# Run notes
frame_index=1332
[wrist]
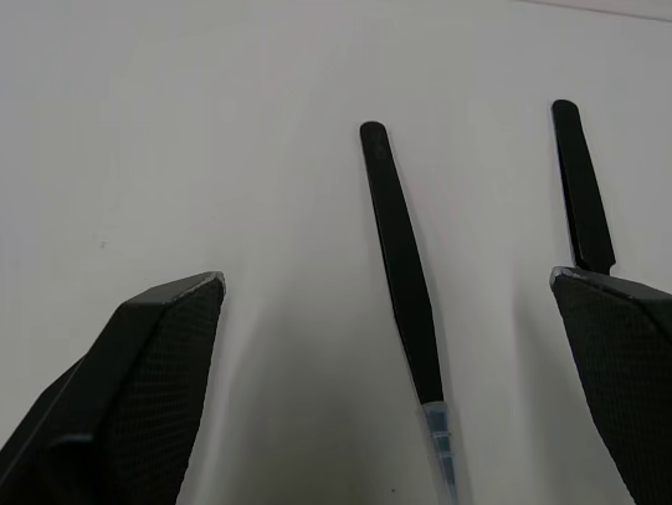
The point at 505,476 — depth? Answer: around 0.101 m
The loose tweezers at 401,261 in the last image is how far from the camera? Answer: around 0.128 m
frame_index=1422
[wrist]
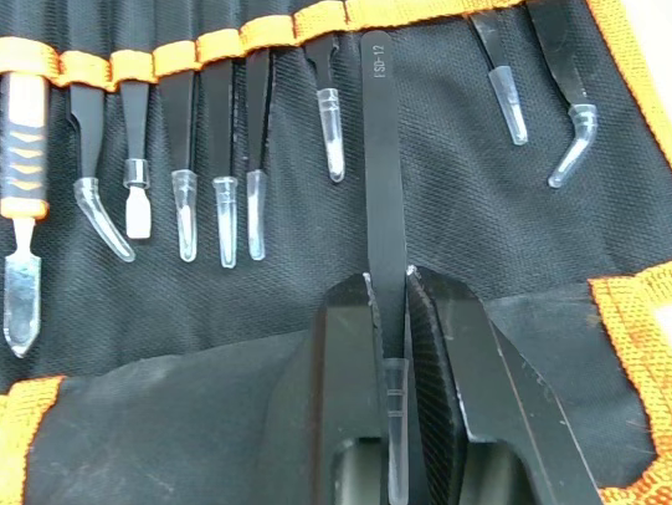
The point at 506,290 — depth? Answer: around 0.112 m
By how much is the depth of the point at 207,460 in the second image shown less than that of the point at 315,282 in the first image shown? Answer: 0.022 m
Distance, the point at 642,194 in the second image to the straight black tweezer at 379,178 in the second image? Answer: around 0.063 m
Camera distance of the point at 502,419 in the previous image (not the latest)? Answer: around 0.107 m
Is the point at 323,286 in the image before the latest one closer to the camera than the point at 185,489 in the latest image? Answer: no
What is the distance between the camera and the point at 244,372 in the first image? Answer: around 0.113 m
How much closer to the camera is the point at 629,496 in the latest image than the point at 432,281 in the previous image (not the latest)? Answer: 0.034 m
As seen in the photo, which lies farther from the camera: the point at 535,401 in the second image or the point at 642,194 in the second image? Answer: the point at 642,194 in the second image
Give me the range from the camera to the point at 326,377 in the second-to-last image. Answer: around 0.113 m
